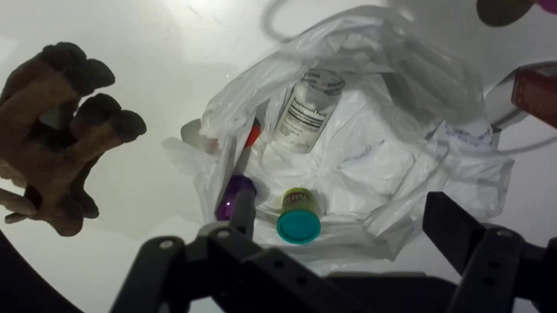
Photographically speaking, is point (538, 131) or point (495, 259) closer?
point (495, 259)

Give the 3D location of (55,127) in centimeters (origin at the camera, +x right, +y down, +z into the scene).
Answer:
(-23.6, -3.3, 33.7)

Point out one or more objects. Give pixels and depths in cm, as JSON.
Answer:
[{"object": "teal-lidded tub", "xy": [298, 217], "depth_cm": 36.2}]

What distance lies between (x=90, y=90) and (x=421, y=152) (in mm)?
354

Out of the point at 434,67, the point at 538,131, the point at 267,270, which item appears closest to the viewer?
the point at 267,270

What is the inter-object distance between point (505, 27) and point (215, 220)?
13.60 inches

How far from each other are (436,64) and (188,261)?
257 millimetres

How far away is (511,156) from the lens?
380 millimetres

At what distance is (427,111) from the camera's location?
1.122 feet

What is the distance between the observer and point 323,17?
11.90 inches

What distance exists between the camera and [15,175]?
33.4cm

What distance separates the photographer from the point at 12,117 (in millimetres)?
292

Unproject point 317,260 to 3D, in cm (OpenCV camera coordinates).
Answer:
(4.6, 12.5, 39.1)

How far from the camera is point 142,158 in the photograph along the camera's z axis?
0.39 meters

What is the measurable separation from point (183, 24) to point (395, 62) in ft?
0.66

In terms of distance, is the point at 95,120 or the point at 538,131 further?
the point at 538,131

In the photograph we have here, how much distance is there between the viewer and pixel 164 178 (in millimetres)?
403

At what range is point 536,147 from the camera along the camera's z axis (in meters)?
0.37
